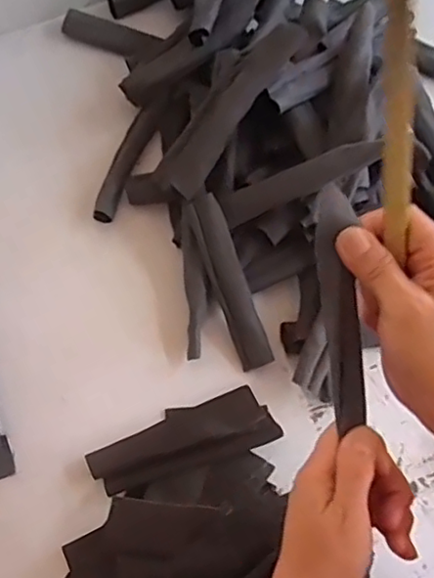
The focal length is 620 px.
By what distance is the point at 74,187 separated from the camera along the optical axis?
712 mm

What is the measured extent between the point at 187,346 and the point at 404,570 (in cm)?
32.3

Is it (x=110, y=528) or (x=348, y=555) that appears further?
(x=110, y=528)

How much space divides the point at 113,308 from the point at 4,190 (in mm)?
188

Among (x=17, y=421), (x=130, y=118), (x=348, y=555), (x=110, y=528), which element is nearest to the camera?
(x=348, y=555)

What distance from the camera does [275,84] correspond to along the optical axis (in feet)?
2.115

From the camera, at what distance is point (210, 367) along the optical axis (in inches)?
26.61

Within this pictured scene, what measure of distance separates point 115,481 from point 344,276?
34.9 cm

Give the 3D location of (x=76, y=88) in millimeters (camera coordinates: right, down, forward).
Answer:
(-167, -234, 750)

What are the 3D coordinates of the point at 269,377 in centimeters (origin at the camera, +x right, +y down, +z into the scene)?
(5.6, 9.8, 67.8)

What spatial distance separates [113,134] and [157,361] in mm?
268

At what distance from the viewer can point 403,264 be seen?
383 millimetres

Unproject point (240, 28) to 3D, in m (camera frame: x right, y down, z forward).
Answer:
(0.025, -0.294, 0.752)

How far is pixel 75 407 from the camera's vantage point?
639 millimetres

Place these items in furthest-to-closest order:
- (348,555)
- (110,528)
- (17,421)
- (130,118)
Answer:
(130,118)
(17,421)
(110,528)
(348,555)

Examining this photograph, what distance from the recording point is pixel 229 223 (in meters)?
0.670

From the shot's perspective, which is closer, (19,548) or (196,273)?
(19,548)

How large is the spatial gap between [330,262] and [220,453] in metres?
0.312

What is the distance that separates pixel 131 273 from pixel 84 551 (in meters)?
0.297

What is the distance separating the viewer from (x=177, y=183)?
2.173 ft

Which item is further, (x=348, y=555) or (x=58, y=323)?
(x=58, y=323)

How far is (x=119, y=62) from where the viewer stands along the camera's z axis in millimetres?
764

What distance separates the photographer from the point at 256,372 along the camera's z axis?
679 millimetres
